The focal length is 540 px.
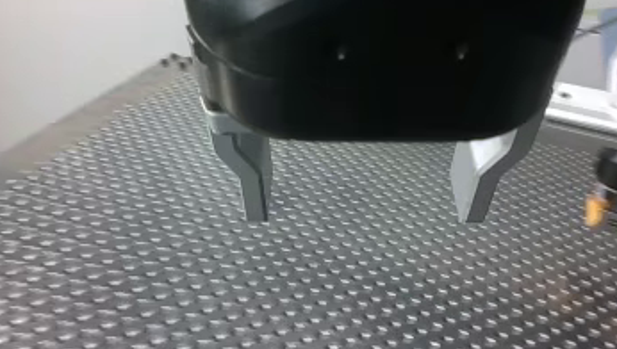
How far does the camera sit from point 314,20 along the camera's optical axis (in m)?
0.076

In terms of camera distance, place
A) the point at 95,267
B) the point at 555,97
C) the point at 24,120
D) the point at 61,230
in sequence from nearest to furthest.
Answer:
1. the point at 555,97
2. the point at 95,267
3. the point at 61,230
4. the point at 24,120

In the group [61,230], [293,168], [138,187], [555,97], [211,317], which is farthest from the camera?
[293,168]

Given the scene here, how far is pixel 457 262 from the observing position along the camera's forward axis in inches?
19.06

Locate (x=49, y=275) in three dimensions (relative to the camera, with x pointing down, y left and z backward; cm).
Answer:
(8.1, 20.7, -44.0)

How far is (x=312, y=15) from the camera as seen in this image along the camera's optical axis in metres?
0.075

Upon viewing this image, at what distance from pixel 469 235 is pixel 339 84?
46.7cm

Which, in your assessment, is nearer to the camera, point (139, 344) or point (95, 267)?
point (139, 344)

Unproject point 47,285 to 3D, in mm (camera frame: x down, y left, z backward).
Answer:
(87, 203, -429)

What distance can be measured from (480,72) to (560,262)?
47.1cm

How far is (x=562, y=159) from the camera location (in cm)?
66.7

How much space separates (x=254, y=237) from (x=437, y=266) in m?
0.167

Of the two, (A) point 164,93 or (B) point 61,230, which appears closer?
(B) point 61,230

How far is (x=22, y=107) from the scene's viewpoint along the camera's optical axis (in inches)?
66.45

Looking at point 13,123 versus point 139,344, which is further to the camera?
point 13,123

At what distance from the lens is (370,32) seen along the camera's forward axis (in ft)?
0.253

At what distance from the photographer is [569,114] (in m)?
0.359

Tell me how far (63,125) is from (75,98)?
1047mm

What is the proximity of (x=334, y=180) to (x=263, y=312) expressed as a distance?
0.687 feet

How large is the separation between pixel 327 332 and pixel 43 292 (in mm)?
219

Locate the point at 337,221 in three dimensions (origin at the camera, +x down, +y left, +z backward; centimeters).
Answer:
(4.6, -2.9, -52.7)

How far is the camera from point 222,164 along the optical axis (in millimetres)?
603

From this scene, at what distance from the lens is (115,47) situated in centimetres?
148.2
